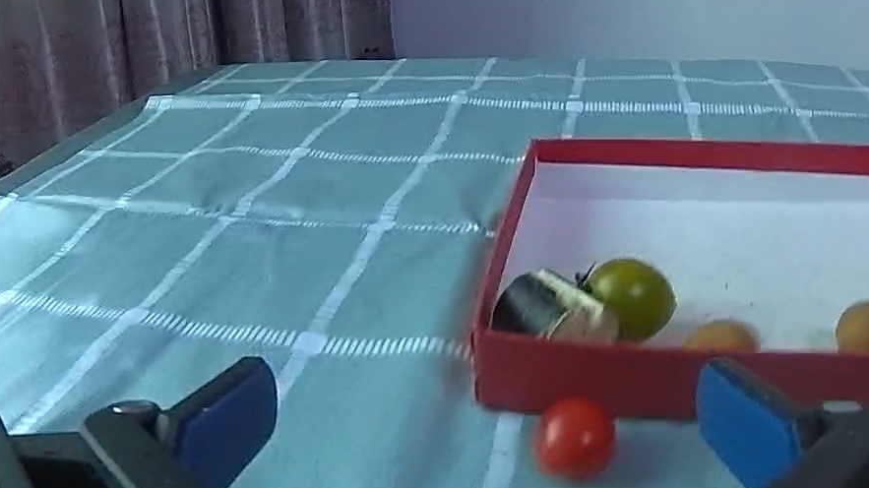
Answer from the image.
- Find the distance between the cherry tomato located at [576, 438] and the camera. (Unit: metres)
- 0.213 m
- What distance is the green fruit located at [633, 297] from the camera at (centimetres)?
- 26.8 cm
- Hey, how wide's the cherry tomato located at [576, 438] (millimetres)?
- 25 mm
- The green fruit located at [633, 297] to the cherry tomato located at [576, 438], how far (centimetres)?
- 7.1 cm
